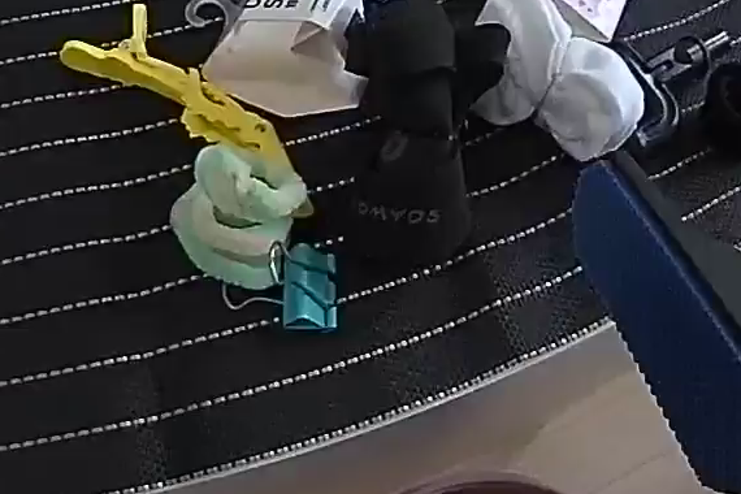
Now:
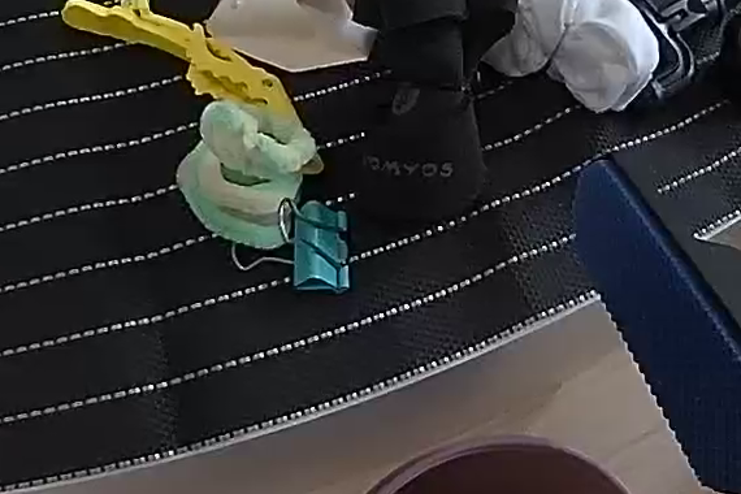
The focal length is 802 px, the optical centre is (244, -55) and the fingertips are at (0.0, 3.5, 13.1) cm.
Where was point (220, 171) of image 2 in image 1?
[213, 213]
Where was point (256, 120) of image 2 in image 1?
[249, 164]
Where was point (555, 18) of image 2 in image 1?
[542, 69]
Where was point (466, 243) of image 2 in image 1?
[451, 287]
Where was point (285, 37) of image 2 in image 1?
[278, 83]
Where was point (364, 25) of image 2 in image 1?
[356, 73]
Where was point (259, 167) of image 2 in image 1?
[251, 210]
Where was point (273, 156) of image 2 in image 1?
[265, 200]
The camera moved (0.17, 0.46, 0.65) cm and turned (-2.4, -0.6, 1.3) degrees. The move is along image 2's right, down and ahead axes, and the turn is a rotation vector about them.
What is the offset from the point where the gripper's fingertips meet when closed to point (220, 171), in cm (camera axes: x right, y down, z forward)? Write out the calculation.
In image 1: (213, 213)
Lens distortion: small
With the camera's turn undone = (213, 213) rotated by (2.4, 0.6, -1.3) degrees = (227, 177)
Shift in x = 227 - 220 = 7 px, too small to triangulate
Estimated depth ~ 21.9 cm
Right of the camera = (x - centre x) * depth / focal length = (220 - 244) * 21.9 / 802 = -0.7 cm
Down from the camera = (y - centre y) * depth / focal length = (171 - (-55)) * 21.9 / 802 = 6.2 cm
From the fingertips = (right, down, depth) - fingertips = (-0.7, 6.2, 21.9) - (0.0, 3.5, 13.1) = (-0.7, 2.7, 8.8) cm
Would the fingertips close on that exact spot? no
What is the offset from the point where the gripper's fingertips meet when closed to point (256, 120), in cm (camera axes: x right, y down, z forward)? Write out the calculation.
In image 1: (249, 164)
Lens distortion: small
With the camera's turn undone = (249, 164) rotated by (2.4, 0.6, -1.3) degrees = (262, 128)
Shift in y = 128 - 120 = 8 px, too small to triangulate
Estimated depth ~ 22.3 cm
Right of the camera = (x - centre x) * depth / focal length = (256 - 244) * 22.3 / 802 = 0.3 cm
Down from the camera = (y - centre y) * depth / focal length = (120 - (-55)) * 22.3 / 802 = 4.9 cm
From the fingertips = (right, down, depth) - fingertips = (0.3, 4.9, 22.3) - (0.0, 3.5, 13.1) = (0.3, 1.4, 9.2) cm
Would the fingertips close on that exact spot? no
